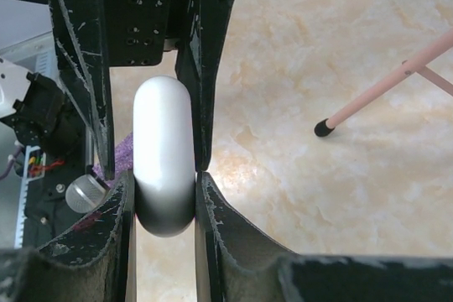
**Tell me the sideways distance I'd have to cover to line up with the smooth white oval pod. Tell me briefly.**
Looks like 0.2 cm left.

